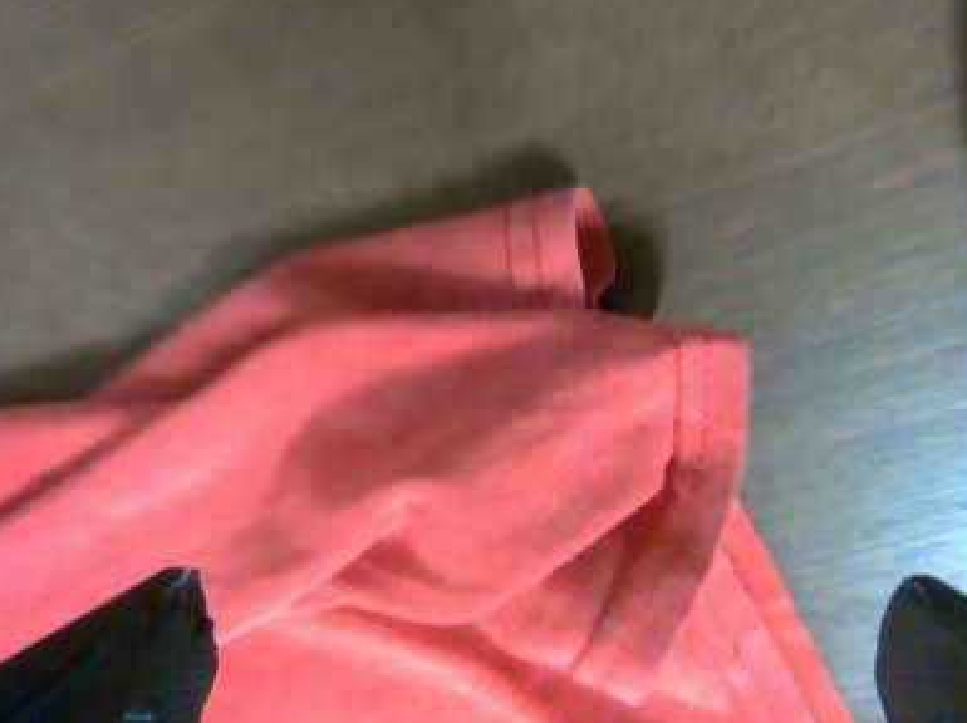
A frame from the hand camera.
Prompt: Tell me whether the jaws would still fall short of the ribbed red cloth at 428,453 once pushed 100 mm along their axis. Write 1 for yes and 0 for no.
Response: 0

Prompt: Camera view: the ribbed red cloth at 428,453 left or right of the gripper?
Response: Left.

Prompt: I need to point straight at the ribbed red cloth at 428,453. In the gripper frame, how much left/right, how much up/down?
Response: Left 26 mm and down 30 mm.

